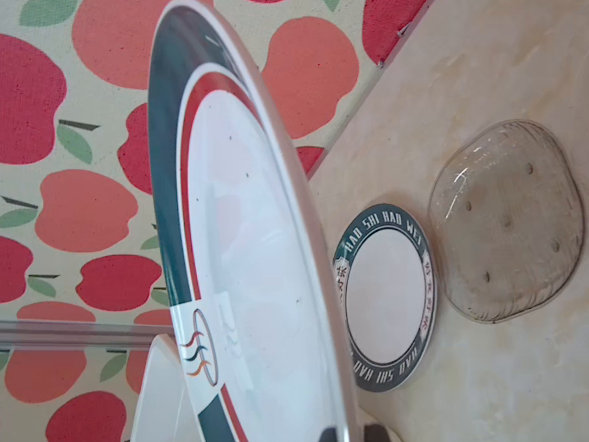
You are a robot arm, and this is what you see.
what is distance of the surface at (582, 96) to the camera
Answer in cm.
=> 30.0 centimetres.
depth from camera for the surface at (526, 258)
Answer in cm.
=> 32.2 centimetres.
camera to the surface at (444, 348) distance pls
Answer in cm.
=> 38.2 centimetres.
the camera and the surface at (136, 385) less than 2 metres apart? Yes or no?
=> Yes.
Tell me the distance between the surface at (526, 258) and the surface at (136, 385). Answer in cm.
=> 87.4 centimetres.
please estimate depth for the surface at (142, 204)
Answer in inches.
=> 28.9 inches.
